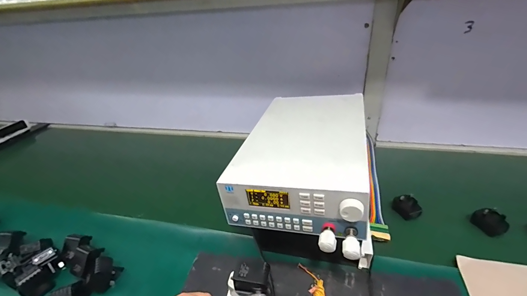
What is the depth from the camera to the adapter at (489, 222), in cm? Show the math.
Opposite edges: (476, 210), (505, 232)
Physical span across the view ≈ 7.2 cm
Span in the image = √((505 − 476)² + (232 − 210)²) = 36 px
Focal length ≈ 260 px
Depth = focal length × physical span / span in the image = 260 × 7.2 / 36 = 52.0 cm
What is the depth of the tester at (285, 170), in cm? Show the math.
Opposite edges: (357, 93), (359, 267)
Physical span across the view ≈ 32.9 cm
Span in the image = √((359 − 357)² + (267 − 93)²) = 174 px
Depth = focal length × physical span / span in the image = 260 × 32.9 / 174 = 49.2 cm
